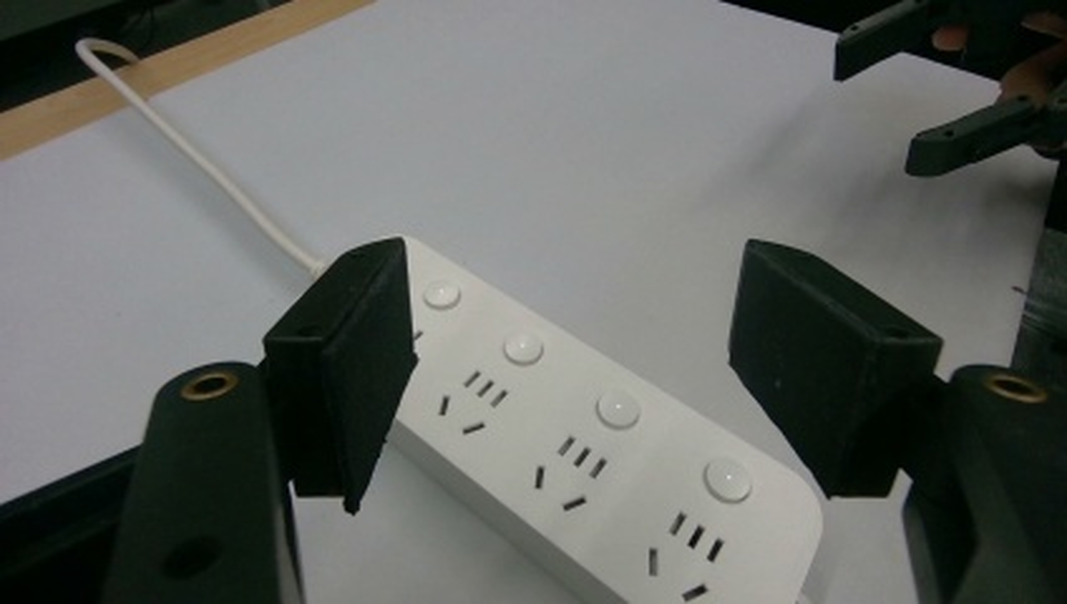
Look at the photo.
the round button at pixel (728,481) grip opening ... 1.4 centimeters
